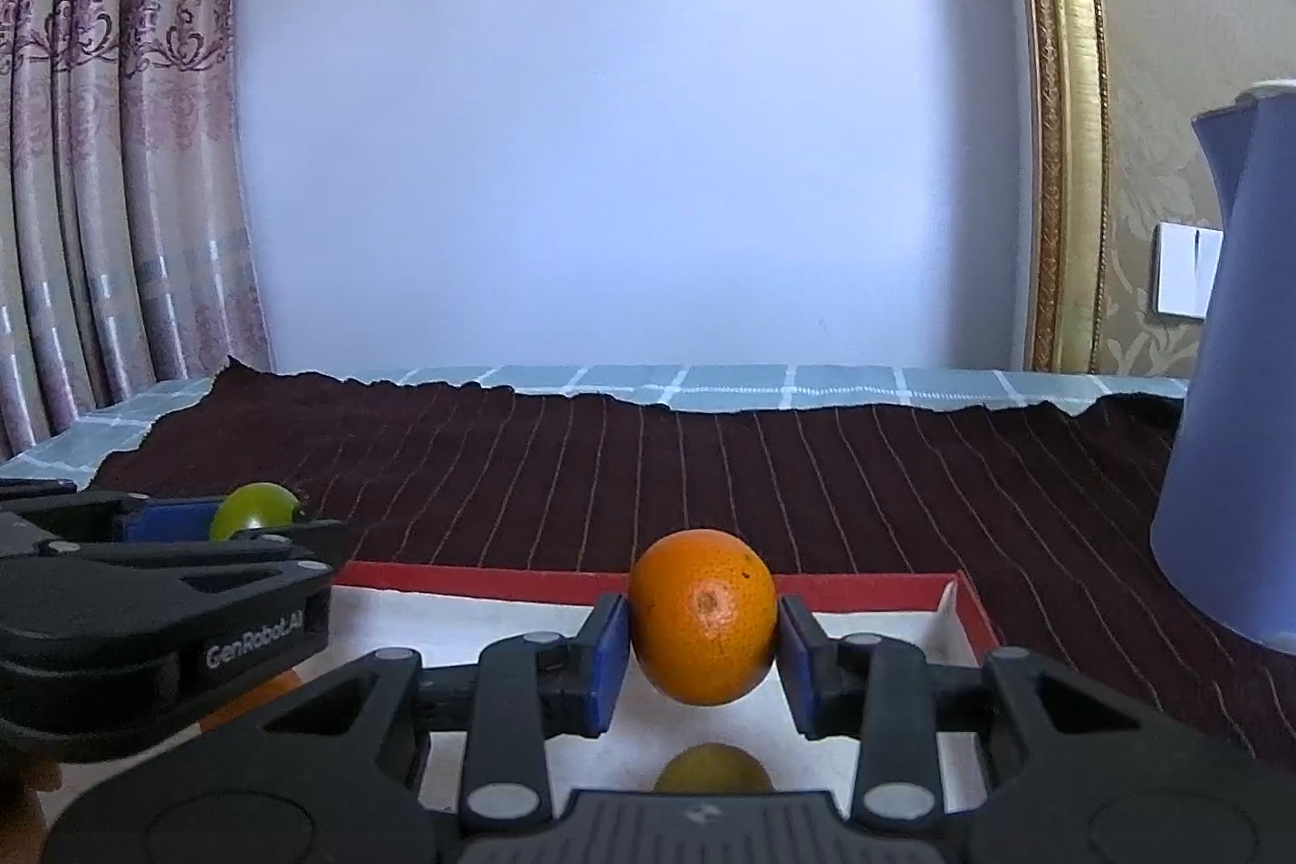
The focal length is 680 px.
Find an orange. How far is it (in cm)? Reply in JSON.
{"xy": [702, 594], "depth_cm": 13.0}
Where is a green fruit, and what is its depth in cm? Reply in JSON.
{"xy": [259, 504], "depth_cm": 16.8}
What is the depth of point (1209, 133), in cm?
20.8
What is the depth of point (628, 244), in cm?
80.9
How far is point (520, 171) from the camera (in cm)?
80.8
